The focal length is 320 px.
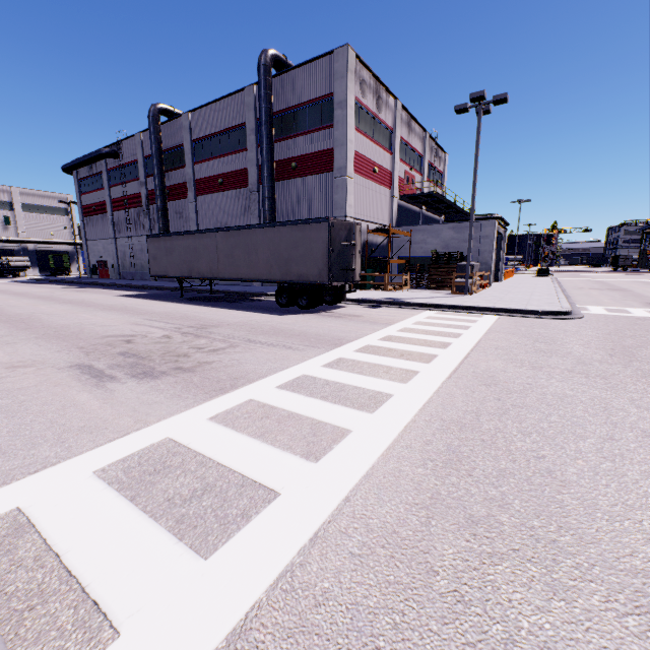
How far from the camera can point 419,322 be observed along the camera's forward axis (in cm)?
1179

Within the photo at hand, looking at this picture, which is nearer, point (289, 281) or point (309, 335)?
point (309, 335)

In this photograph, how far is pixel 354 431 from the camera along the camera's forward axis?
4203 millimetres

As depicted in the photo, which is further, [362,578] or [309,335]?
[309,335]

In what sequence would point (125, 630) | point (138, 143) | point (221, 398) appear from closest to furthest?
point (125, 630), point (221, 398), point (138, 143)

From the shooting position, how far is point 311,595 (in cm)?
213

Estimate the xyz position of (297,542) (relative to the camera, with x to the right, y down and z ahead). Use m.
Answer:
(-0.22, 1.69, 2.53)

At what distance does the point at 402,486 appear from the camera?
124 inches

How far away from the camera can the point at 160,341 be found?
905 cm

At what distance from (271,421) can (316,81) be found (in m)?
24.4

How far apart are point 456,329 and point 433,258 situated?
16038mm

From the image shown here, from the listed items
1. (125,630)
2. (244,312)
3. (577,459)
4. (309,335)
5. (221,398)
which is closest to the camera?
(125,630)

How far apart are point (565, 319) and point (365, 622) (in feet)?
44.8

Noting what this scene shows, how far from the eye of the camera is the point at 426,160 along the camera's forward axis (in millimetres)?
33656

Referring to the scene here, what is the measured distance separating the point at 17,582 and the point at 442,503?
324 cm

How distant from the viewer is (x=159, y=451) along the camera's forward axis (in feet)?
12.4

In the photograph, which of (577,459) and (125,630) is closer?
(125,630)

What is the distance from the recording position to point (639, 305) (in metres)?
16.2

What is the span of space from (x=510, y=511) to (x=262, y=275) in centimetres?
1482

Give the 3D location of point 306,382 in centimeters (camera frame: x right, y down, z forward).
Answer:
(-34, 105, 593)

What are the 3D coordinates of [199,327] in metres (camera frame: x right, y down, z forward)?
(-4.26, 0.09, 11.03)

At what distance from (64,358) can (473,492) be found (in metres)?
8.71

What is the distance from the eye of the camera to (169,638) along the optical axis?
189 cm
